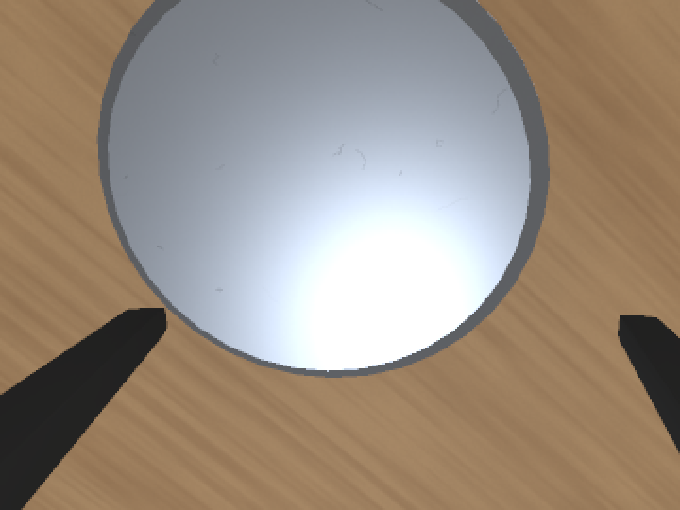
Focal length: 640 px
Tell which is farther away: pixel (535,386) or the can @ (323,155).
pixel (535,386)
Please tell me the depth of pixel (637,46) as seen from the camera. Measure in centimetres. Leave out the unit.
13.1
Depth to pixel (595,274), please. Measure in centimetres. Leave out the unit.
15.1
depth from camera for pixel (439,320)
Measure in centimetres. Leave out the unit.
12.4
